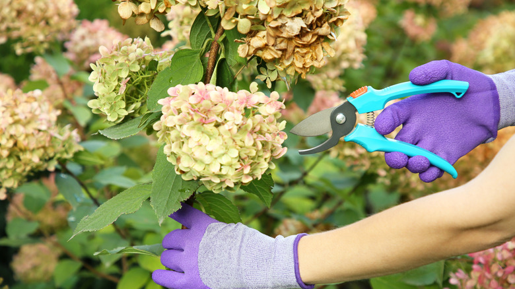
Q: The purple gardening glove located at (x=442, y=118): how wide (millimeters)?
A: 117 millimeters
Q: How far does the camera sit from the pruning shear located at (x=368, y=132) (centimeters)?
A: 74.5 centimeters
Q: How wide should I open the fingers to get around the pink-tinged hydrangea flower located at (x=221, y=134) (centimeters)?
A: 13.0 centimeters
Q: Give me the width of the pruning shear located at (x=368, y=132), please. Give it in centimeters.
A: 7.3 centimeters
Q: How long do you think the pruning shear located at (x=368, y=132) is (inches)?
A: 8.1 inches
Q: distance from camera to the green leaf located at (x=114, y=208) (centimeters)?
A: 70.6 centimeters
